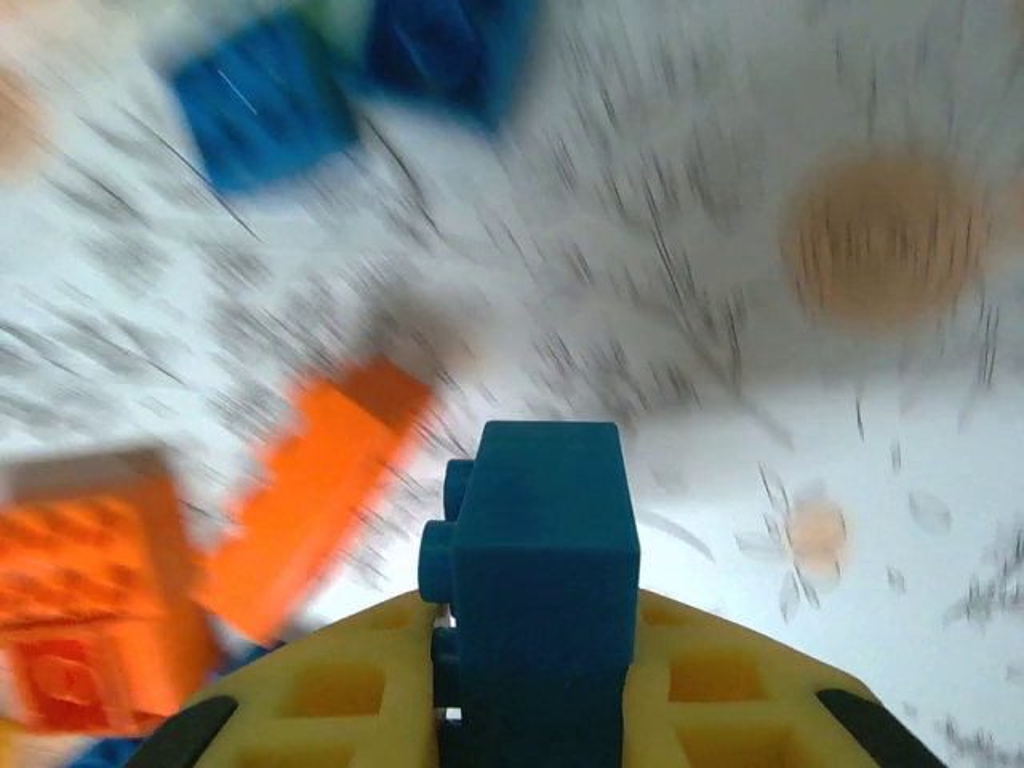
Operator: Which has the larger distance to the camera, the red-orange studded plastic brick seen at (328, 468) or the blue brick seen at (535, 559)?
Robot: the red-orange studded plastic brick
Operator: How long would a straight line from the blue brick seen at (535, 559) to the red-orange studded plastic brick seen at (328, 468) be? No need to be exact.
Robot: 3 in
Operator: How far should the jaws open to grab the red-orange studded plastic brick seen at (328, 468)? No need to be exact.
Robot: 1 in
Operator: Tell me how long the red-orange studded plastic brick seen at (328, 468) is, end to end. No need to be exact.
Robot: 3 in
